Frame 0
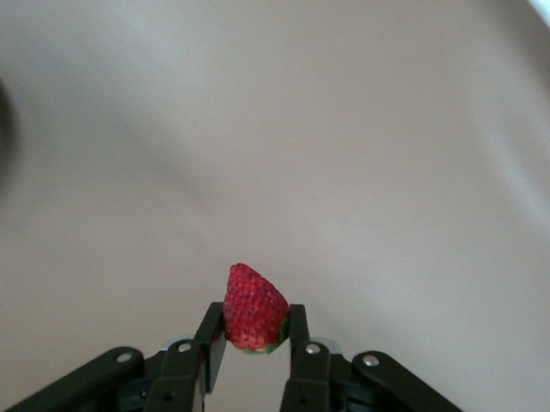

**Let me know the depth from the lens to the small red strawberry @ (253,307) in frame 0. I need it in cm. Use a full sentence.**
The small red strawberry @ (253,307) in frame 0 sits about 14.4 centimeters away.

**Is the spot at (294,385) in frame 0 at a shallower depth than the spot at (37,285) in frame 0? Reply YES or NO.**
YES

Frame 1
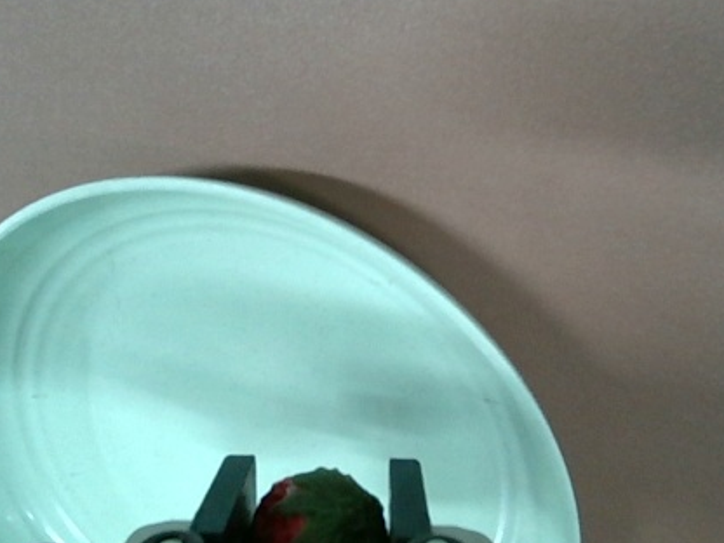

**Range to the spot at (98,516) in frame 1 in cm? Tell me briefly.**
I'd estimate 23.9 centimeters.

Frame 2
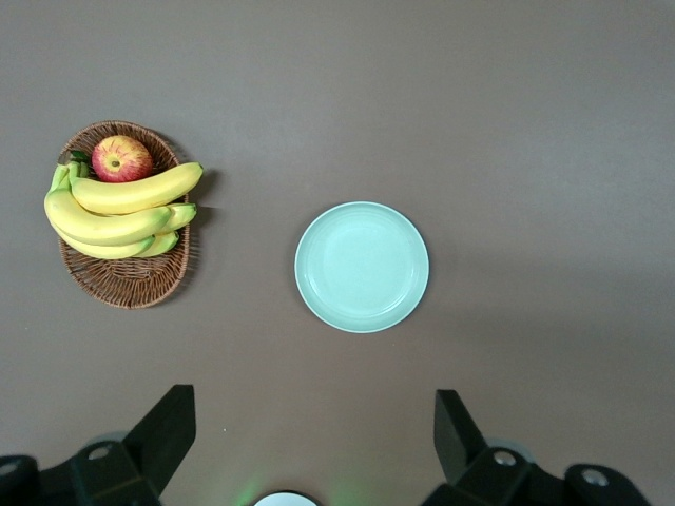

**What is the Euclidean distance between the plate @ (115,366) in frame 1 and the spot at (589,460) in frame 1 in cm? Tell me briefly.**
That's roughly 14.5 centimeters.

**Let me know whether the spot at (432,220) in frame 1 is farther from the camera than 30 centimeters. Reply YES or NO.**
NO

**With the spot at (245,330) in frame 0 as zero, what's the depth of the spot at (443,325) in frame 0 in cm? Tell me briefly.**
The spot at (443,325) in frame 0 is 22.8 centimeters farther back.

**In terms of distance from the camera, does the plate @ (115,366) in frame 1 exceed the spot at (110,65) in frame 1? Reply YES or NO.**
YES

